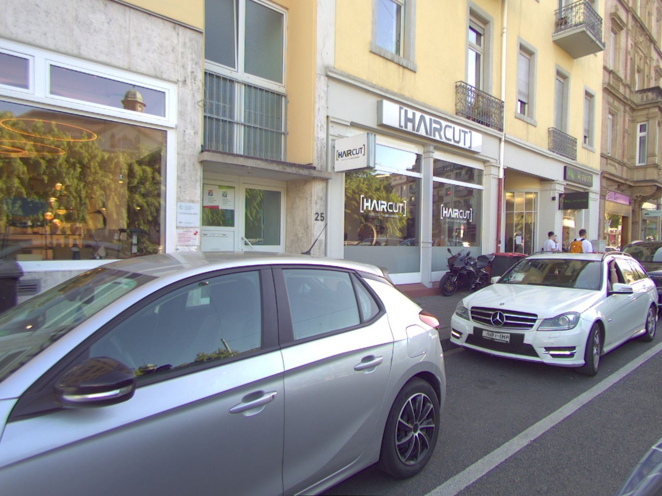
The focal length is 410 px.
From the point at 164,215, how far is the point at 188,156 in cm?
92

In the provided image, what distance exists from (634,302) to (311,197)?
5306 millimetres

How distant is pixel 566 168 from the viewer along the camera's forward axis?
15.4 m

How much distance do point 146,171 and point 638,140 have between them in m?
23.7

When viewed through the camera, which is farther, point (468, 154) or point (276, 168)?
point (468, 154)

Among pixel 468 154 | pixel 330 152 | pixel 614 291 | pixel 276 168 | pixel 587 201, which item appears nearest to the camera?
pixel 614 291

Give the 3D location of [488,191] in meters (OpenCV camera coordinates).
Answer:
(4.63, -1.59, 12.05)

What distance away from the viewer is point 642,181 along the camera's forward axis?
2064cm

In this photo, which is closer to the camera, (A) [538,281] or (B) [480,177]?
(A) [538,281]

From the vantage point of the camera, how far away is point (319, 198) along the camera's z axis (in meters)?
7.75

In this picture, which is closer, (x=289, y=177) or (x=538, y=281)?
(x=538, y=281)

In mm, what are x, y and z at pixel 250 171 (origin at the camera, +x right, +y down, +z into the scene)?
(-1431, -1310, 7321)

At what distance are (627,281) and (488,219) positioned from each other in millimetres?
6810

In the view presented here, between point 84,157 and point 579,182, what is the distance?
17649 mm

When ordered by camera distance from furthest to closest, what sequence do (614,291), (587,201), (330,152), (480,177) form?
(587,201) → (480,177) → (330,152) → (614,291)

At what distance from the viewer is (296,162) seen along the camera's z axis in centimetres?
717

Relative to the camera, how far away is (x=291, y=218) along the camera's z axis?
323 inches

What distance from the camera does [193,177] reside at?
20.4 ft

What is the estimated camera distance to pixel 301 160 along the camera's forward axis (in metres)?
7.91

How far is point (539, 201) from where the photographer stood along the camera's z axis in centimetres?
1551

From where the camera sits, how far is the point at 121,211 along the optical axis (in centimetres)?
866

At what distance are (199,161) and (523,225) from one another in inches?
590

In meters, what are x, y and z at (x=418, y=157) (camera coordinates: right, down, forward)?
(2.19, -2.20, 10.30)
